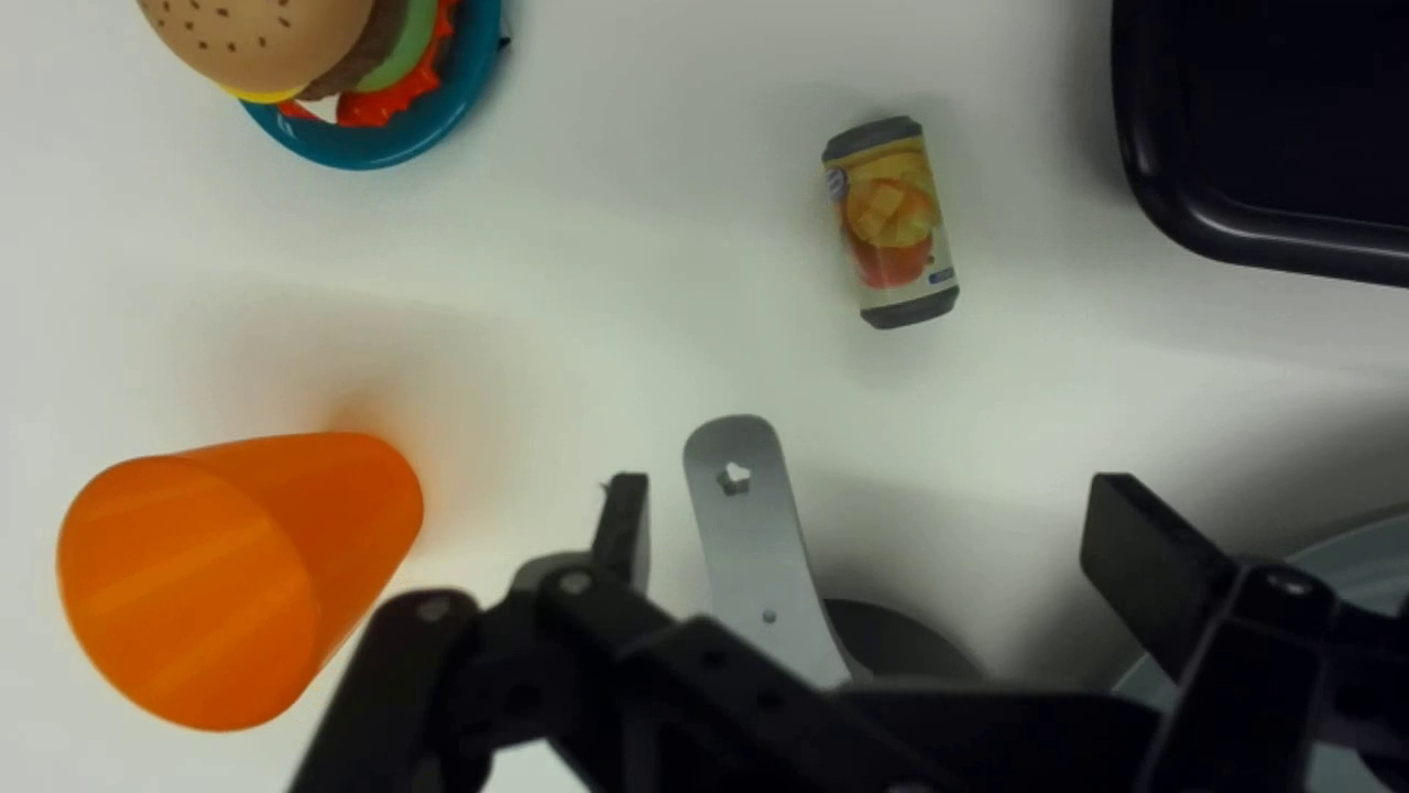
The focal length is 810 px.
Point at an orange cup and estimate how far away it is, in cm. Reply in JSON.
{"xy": [237, 541], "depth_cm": 27.0}
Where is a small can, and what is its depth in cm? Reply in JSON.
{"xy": [883, 194], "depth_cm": 21.1}
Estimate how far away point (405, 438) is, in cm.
28.1
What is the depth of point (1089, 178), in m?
0.227
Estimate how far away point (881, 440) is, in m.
0.253
